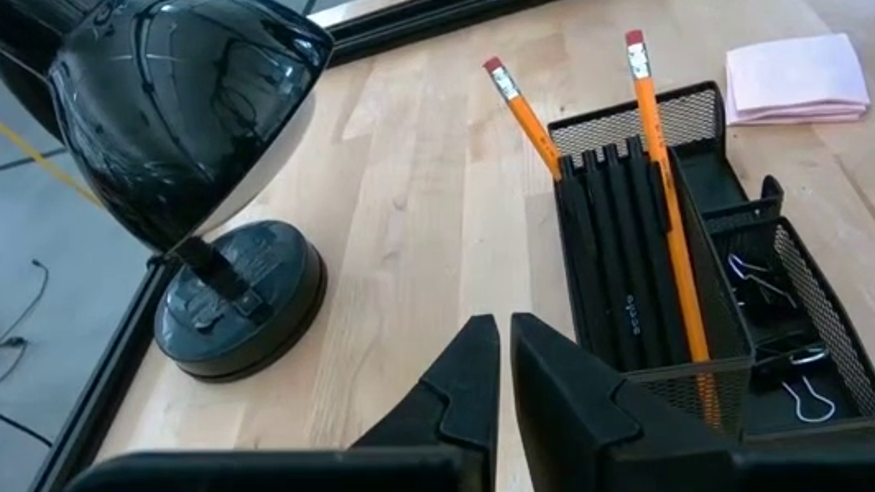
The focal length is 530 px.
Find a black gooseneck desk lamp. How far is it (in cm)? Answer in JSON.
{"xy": [183, 64], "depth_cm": 21.0}
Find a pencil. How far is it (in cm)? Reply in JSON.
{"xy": [694, 328], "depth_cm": 20.2}
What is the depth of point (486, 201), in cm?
39.4
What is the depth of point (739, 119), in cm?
36.1
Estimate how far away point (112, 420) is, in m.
0.37
